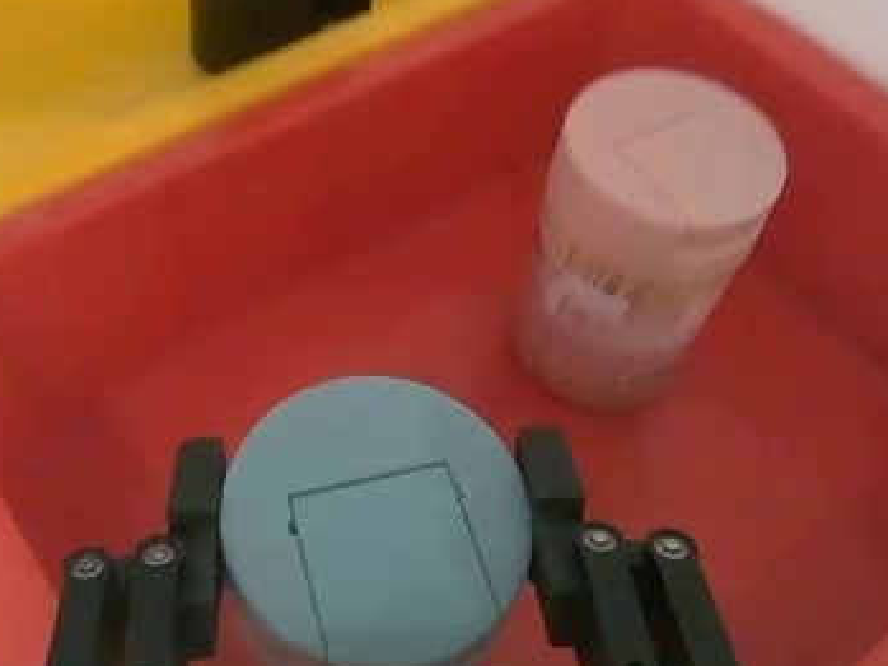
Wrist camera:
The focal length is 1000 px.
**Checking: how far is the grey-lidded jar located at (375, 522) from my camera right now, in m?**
approx. 0.160 m

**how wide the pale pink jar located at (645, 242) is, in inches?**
approx. 1.8 in

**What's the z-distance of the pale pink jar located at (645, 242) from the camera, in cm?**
approx. 21.4 cm

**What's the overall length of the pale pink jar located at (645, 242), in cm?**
approx. 8.8 cm

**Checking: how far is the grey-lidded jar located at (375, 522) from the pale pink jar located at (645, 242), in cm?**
approx. 9.2 cm

